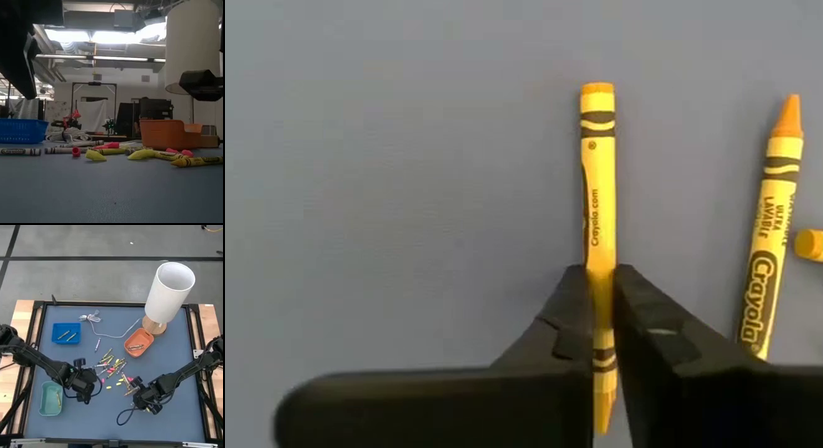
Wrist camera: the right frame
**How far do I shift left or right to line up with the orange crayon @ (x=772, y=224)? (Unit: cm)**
4.4 cm right, roughly.

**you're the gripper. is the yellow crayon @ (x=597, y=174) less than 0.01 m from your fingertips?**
No.

